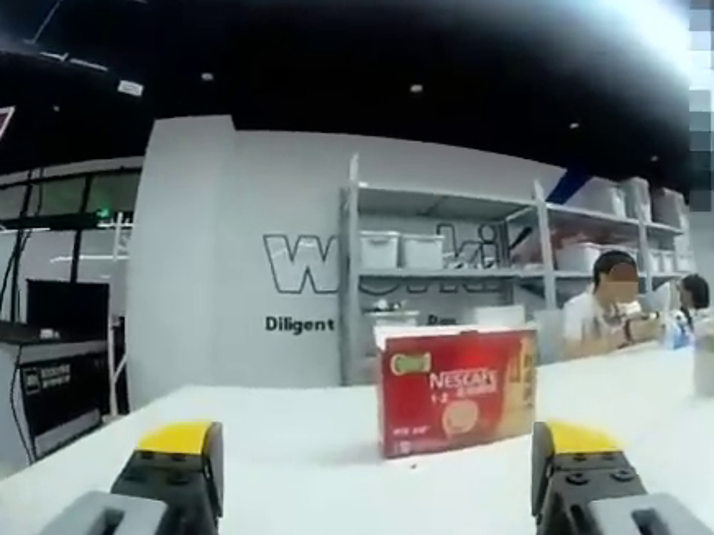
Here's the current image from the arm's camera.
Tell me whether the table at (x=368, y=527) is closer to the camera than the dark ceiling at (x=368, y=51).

yes

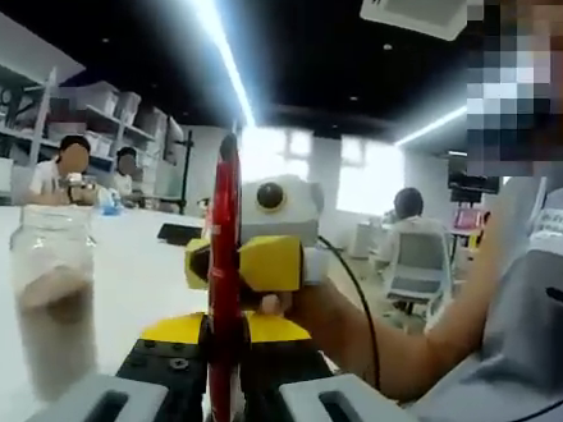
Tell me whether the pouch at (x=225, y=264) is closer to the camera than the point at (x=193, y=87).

yes

